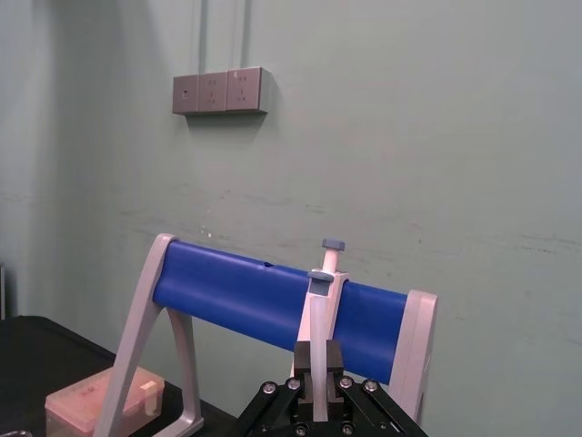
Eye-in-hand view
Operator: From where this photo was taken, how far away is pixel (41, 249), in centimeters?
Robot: The camera is 133.6 cm from pixel (41, 249).
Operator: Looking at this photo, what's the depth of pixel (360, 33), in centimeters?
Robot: Around 65.6 cm.
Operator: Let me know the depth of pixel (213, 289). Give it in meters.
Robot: I'd estimate 0.353 m.
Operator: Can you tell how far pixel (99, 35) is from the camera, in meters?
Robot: I'd say 1.061 m.
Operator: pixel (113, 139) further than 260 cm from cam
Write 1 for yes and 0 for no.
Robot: 0
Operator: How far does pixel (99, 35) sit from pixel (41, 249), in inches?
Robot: Somewhere around 31.8 in.
